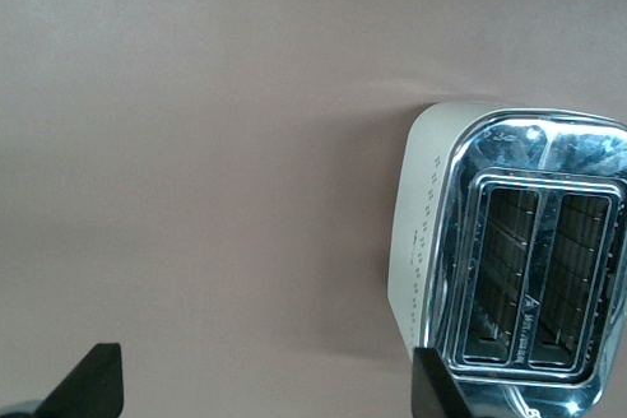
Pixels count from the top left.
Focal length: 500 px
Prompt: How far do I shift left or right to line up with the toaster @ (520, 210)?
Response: right by 17.5 cm

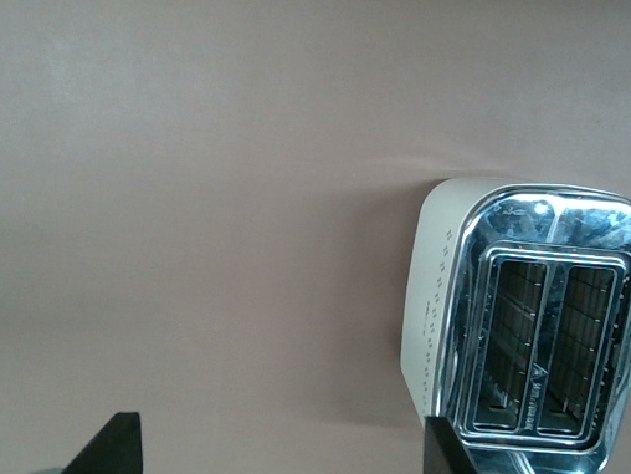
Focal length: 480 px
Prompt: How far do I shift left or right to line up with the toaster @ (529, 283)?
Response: right by 17.7 cm

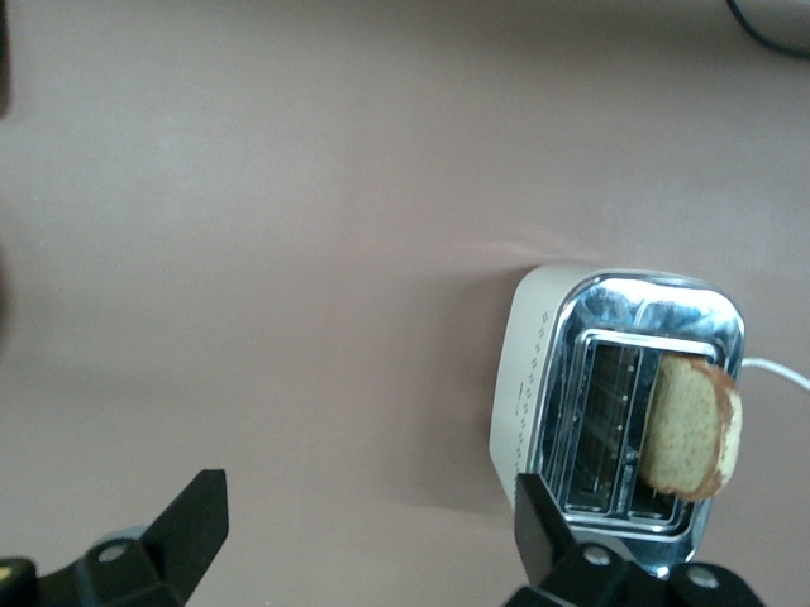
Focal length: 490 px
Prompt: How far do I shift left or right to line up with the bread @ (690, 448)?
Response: right by 22.2 cm

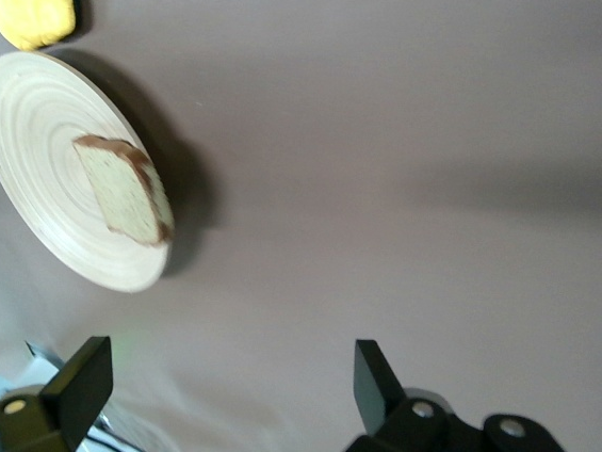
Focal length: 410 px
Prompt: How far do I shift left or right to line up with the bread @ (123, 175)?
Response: left by 11.8 cm

